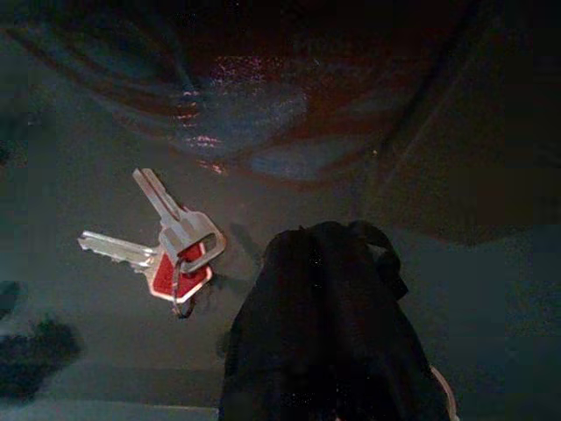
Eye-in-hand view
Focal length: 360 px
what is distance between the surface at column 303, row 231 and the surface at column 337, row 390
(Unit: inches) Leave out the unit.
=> 1.7
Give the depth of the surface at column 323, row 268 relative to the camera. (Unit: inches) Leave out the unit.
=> 3.0
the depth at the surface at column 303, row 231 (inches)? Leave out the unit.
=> 3.6
